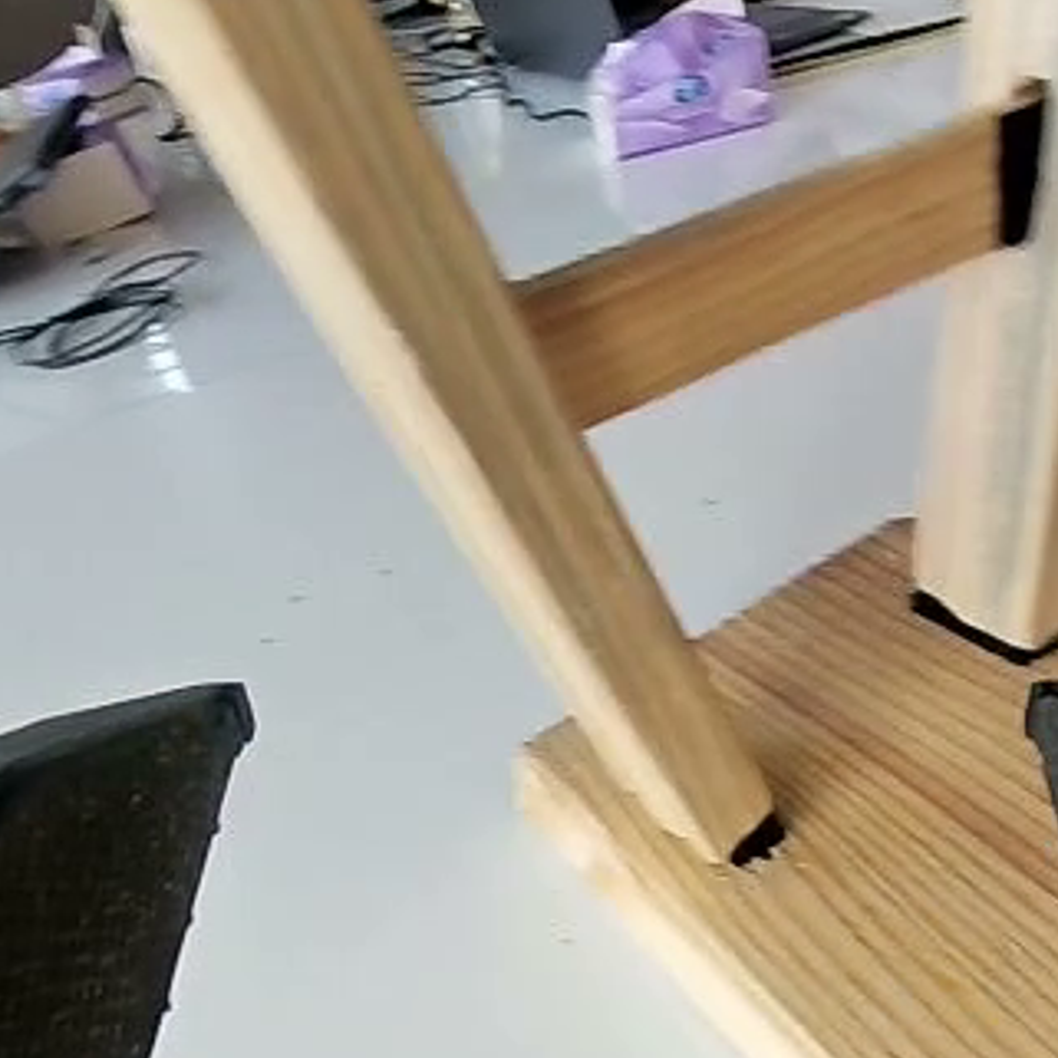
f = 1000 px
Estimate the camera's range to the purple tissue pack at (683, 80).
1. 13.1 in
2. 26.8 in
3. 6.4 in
2
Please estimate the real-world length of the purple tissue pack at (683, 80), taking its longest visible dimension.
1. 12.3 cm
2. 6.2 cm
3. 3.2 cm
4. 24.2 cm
1
